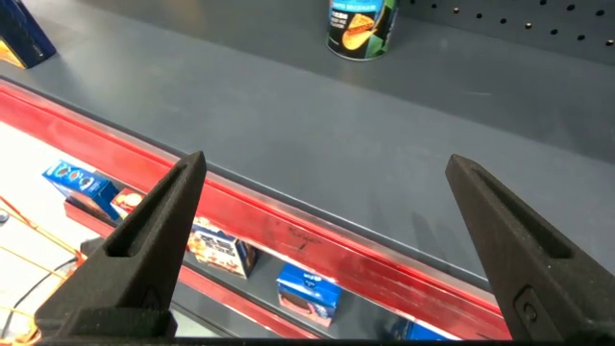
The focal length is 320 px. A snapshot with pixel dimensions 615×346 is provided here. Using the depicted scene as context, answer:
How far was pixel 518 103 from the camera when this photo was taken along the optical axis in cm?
29.1

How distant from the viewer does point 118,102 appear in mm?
275

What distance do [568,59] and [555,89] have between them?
7.0cm

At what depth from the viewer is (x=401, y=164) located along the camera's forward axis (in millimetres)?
238

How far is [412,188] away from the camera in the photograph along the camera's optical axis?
0.736 feet

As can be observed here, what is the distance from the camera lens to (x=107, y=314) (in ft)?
0.196

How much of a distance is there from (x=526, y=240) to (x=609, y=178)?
0.761ft

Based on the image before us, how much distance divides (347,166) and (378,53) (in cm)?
16.5

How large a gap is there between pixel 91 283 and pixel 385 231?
168mm

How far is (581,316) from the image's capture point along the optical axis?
0.063 m

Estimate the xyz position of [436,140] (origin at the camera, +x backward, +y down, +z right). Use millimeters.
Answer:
(-256, -26, 107)

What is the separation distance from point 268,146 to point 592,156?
26.0cm

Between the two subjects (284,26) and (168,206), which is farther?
(284,26)

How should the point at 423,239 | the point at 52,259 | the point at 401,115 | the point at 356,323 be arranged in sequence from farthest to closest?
the point at 52,259
the point at 356,323
the point at 401,115
the point at 423,239

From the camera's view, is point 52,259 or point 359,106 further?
point 52,259

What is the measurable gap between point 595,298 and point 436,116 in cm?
22.9

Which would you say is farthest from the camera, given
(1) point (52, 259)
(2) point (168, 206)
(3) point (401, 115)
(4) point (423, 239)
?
(1) point (52, 259)

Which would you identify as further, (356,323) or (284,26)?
(356,323)

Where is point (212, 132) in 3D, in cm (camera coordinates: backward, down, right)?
(-25.5, -3.3, -7.6)

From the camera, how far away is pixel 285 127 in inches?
10.27

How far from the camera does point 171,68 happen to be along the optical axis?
1.009 ft

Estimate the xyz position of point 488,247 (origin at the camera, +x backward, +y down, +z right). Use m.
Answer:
(-0.097, 0.023, 0.056)

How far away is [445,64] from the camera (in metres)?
0.328
